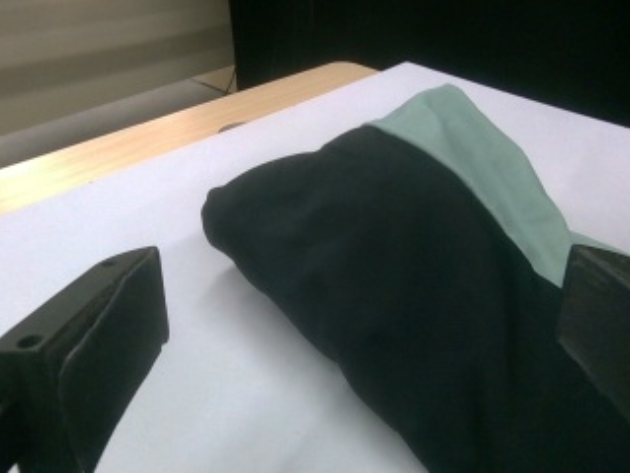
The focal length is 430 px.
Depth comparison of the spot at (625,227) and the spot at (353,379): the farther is the spot at (625,227).
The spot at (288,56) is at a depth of 136.9 cm.
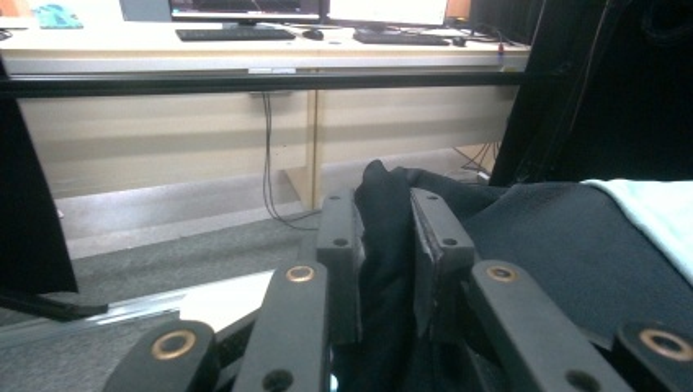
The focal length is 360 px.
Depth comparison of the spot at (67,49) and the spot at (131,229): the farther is the spot at (131,229).
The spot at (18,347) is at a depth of 100.1 cm.
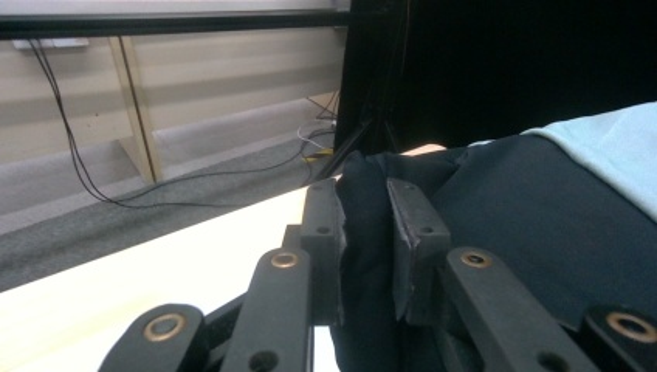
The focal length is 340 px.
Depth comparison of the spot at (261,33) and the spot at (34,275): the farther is the spot at (261,33).
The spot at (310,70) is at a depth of 167.9 cm.
